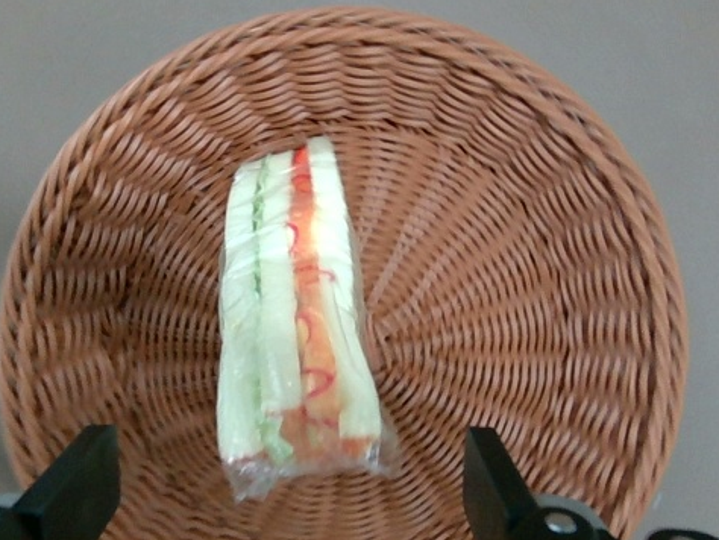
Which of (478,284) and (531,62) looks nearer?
(531,62)

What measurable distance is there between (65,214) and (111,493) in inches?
5.21

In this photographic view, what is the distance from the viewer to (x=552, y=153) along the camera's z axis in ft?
0.850

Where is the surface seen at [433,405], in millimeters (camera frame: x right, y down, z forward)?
(36, 66, 292)

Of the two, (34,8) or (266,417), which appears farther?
(34,8)

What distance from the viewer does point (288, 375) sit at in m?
0.184

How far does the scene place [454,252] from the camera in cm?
28.7

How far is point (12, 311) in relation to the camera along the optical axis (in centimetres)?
23.6

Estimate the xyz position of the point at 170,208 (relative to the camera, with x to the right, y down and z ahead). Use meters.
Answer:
(-0.090, -0.029, 0.275)

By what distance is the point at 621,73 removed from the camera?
0.299m

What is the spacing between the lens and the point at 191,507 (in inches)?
11.41

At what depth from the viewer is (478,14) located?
29.0 centimetres

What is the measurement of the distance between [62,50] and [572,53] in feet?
0.829

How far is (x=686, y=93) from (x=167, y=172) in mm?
262

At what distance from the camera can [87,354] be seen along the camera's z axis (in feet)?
0.879

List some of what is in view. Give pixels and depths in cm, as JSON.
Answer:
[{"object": "basket", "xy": [519, 254], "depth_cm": 29.1}]

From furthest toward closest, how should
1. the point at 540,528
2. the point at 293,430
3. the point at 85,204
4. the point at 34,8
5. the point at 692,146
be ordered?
the point at 692,146, the point at 34,8, the point at 85,204, the point at 293,430, the point at 540,528

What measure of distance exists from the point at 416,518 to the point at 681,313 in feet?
0.518
